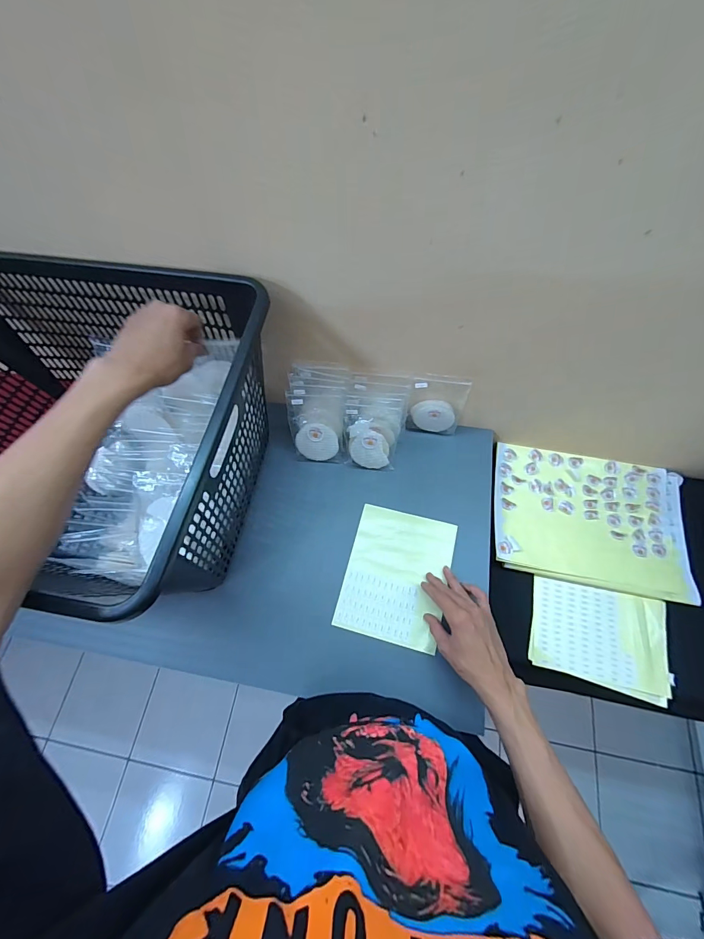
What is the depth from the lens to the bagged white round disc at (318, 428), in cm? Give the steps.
Edge pixels: (318, 394), (318, 462)
Physical size parallel to the image plane: about 12.4 cm
Size in the image = 462 - 394 = 68 px
Focal length: about 380 px
Distance from the camera = focal length * physical size / size in the image = 380 * 12.4 / 68 = 69.3 cm
